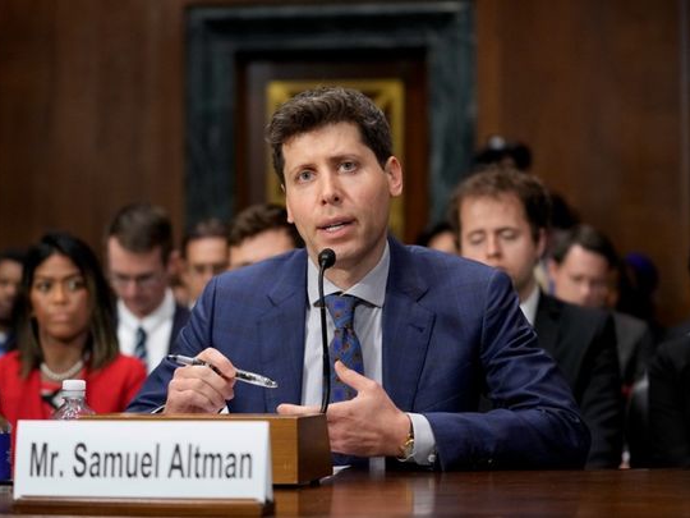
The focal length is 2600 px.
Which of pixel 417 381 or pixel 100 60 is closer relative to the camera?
pixel 417 381

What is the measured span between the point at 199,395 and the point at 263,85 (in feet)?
35.3

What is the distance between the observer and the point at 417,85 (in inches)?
602

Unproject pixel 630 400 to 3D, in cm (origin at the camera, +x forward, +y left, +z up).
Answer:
(837, -92, -46)

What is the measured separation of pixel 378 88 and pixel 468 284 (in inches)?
391

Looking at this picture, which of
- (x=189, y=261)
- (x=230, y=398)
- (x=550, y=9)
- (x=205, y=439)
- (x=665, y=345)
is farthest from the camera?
(x=550, y=9)

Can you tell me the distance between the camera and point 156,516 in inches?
143

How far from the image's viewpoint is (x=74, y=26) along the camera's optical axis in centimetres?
1508

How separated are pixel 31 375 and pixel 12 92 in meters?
7.25

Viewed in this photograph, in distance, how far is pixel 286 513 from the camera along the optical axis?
3.61 meters

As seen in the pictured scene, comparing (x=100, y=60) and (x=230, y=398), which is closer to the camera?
(x=230, y=398)

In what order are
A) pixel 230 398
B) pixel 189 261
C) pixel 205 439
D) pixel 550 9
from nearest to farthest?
pixel 205 439 → pixel 230 398 → pixel 189 261 → pixel 550 9

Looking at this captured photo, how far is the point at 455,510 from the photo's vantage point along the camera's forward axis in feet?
12.0

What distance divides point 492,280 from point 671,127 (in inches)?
350

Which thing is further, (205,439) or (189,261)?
(189,261)

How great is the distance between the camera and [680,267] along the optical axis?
1401cm

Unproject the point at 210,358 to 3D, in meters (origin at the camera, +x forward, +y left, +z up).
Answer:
(4.69, 0.24, -0.18)

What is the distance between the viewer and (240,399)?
5.36m

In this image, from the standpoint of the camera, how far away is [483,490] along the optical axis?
13.6ft

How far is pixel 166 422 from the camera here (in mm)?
3709

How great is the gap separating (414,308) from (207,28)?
967 cm

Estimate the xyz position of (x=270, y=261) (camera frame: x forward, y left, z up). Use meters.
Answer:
(5.72, 0.16, -0.01)

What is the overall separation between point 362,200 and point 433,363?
1.20 feet
